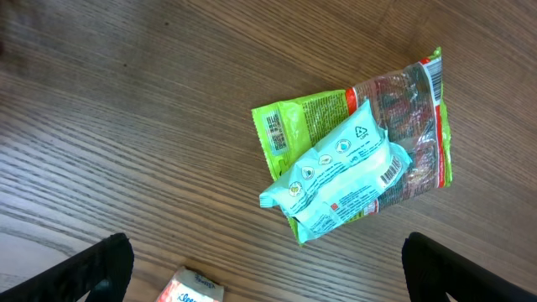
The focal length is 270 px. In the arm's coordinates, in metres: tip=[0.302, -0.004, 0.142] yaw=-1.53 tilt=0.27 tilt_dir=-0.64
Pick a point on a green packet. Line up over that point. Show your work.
Green packet: at (294, 122)
Where the gripper would land: (238, 146)
Gap right in the image ≈ 0.047 m
Gap up in the image ≈ 0.023 m
Image right, in the arm's axes = (cos(yaw), sin(yaw)) = (cos(-1.53), sin(-1.53)) = (0.041, -0.999)
Image up, in the arm's axes = (-sin(yaw), cos(yaw)) = (0.999, 0.041)
Move = gap right × image right + gap up × image up = 0.047 × (0.041, -0.999) + 0.023 × (0.999, 0.041) = (0.025, -0.046) m
New position = tip + move = (0.302, -0.004) + (0.025, -0.046) = (0.327, -0.050) m
Distance to move = √(0.025² + (-0.046)²) = 0.052 m
Lined up before the move (within 0.02 m)? 0.052 ≥ 0.02, so no
